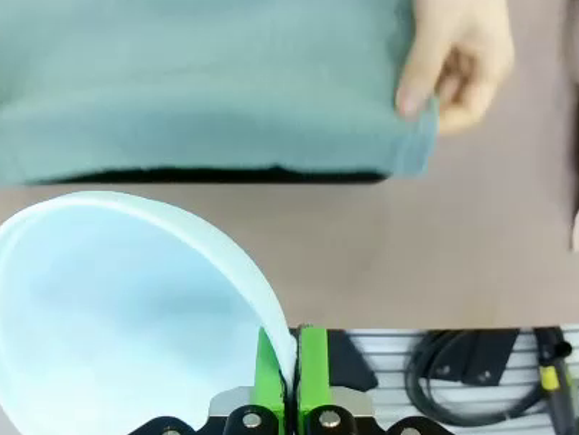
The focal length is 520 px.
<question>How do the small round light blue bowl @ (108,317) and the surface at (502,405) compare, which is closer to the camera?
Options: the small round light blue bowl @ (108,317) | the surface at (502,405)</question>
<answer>the small round light blue bowl @ (108,317)</answer>
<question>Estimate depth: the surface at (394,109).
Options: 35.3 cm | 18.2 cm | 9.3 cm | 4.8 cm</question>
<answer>35.3 cm</answer>
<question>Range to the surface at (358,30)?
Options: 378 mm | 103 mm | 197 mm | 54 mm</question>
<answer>378 mm</answer>
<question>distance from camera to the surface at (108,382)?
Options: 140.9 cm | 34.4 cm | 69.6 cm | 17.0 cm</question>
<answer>17.0 cm</answer>
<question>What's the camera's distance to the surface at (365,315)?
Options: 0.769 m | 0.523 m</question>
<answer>0.523 m</answer>
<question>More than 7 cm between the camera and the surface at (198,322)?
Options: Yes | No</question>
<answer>Yes</answer>
